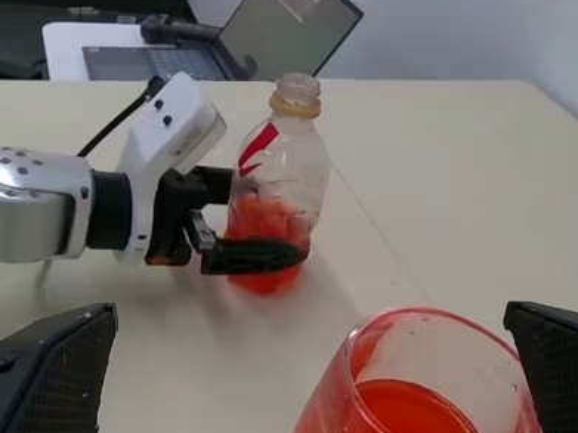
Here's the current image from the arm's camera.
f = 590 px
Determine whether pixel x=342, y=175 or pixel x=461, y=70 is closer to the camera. Pixel x=342, y=175 is nearer the lens.
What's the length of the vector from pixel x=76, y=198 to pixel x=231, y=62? About 80.5 cm, straight-line.
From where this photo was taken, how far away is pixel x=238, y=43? Around 108.3 cm.
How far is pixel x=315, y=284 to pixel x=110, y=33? approx 82.7 cm
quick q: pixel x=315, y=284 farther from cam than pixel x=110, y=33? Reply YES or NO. NO.
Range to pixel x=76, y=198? The depth is 32.6 cm.
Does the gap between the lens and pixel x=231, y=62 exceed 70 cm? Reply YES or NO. YES.
